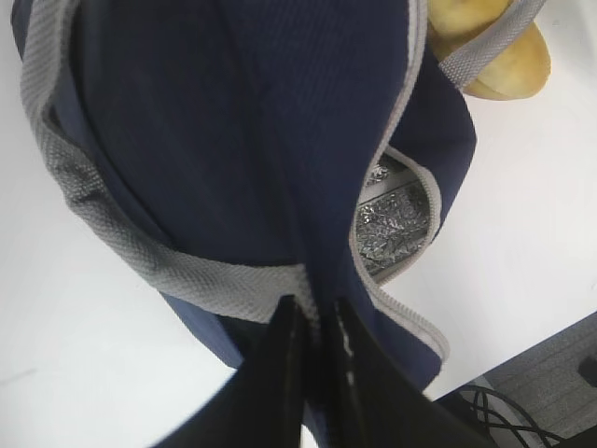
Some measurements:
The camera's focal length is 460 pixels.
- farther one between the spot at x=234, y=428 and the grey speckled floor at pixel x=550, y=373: The grey speckled floor at pixel x=550, y=373
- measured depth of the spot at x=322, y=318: 4 inches
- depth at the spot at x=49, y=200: 11 inches
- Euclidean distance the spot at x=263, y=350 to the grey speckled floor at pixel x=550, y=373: 59 inches
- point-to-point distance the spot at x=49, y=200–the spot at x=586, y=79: 16 inches
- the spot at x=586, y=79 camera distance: 14 inches
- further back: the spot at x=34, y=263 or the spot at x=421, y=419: The spot at x=34, y=263
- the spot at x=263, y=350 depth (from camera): 4 inches
